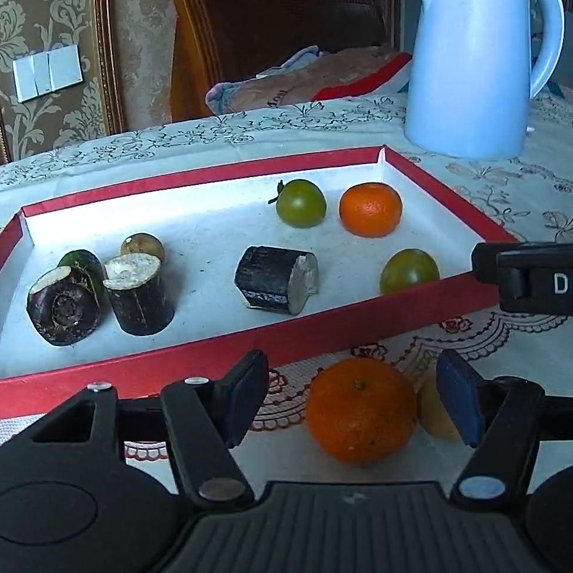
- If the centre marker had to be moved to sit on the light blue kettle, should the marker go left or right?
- right
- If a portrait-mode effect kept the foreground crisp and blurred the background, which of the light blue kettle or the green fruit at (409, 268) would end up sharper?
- the green fruit
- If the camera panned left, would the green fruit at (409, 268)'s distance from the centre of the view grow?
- yes
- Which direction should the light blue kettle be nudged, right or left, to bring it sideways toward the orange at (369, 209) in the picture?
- left
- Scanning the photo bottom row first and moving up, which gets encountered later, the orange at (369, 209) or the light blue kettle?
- the light blue kettle
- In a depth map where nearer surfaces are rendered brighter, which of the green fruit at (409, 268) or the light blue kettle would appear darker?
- the light blue kettle
